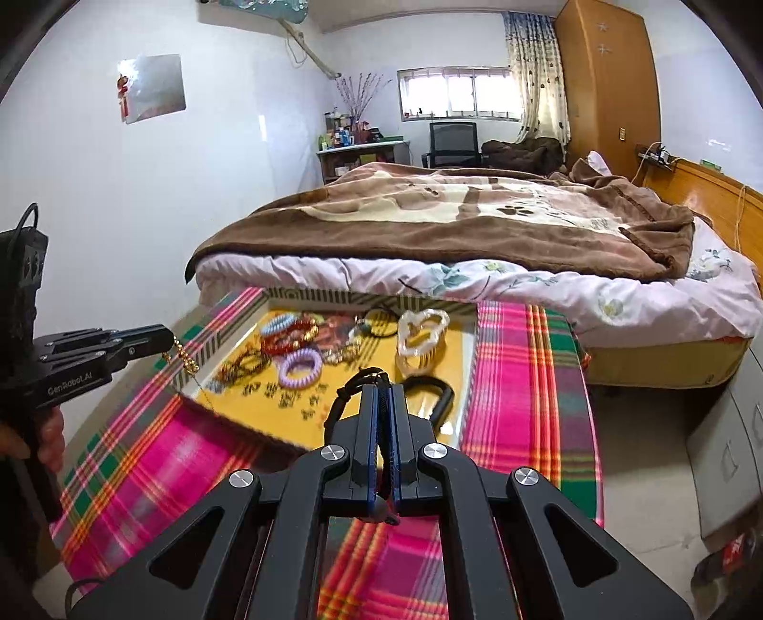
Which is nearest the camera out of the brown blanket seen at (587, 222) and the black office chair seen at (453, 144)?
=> the brown blanket
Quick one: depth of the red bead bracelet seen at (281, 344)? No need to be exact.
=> 37 cm
